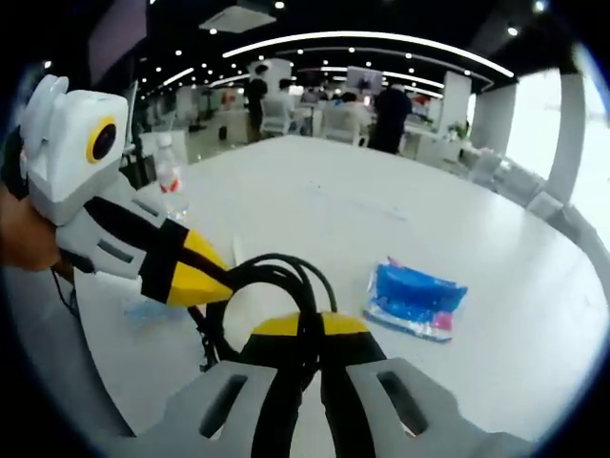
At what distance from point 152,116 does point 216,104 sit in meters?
1.721

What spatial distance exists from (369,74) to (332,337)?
11.507ft

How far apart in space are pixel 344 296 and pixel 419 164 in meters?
0.839

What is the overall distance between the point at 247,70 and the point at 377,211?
18.544ft

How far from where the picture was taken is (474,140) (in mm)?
3726

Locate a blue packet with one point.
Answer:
(416, 298)

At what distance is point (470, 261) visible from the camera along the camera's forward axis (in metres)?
0.298

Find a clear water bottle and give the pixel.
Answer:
[170,186]

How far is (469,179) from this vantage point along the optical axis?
177.8 centimetres

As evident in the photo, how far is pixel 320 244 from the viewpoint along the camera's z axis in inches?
13.04

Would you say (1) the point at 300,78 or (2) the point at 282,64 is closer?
(1) the point at 300,78

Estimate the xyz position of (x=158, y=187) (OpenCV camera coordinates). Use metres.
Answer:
(-0.476, -0.119, 0.502)

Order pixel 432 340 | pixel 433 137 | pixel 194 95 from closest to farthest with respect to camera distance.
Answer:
pixel 432 340, pixel 433 137, pixel 194 95

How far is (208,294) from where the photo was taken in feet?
0.378

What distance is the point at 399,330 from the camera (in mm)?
202

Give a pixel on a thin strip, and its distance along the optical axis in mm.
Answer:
[356, 202], 457 mm

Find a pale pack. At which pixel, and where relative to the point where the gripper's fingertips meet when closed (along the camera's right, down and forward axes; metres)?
(150, 307), offset (-0.219, 0.052, 0.059)

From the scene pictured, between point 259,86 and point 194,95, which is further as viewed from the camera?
point 194,95

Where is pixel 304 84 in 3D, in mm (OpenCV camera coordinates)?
(-86, -2416, 2875)

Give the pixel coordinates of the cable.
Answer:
[277,265]

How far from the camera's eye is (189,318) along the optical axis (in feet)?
0.652

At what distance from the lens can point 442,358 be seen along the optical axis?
0.531 ft
